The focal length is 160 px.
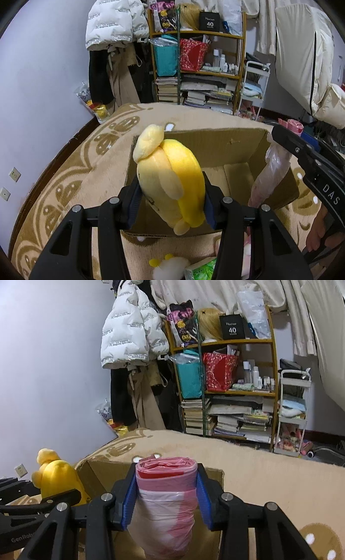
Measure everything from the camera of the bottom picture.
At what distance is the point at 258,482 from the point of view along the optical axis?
11.04 inches

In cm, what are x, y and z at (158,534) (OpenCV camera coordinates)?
(-0.9, 8.0, 8.6)

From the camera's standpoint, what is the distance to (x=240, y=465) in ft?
1.136

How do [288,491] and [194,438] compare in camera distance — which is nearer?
[288,491]

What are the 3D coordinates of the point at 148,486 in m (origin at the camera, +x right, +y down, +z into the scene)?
(-0.015, 0.042, 0.091)

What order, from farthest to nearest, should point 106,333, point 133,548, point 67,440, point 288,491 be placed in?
point 67,440
point 106,333
point 288,491
point 133,548

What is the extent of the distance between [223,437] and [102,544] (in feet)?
3.754

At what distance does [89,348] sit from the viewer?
1.090 meters

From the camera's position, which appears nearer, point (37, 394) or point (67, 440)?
point (37, 394)

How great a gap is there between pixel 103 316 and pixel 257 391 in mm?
1443

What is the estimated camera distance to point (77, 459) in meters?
1.116

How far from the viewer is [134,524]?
9.5 cm

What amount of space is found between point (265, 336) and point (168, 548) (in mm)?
993

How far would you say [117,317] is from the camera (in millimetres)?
785

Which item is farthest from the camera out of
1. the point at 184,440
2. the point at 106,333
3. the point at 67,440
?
the point at 67,440

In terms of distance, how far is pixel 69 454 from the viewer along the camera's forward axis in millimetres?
1059

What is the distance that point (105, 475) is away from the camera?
26.0 cm

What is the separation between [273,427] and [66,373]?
5.083 ft

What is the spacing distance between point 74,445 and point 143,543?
1276mm

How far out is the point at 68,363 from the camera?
97.4 centimetres

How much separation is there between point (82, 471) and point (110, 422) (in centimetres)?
100.9

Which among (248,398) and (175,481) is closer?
(175,481)

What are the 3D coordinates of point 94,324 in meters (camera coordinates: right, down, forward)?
(-0.690, -0.878, 1.073)
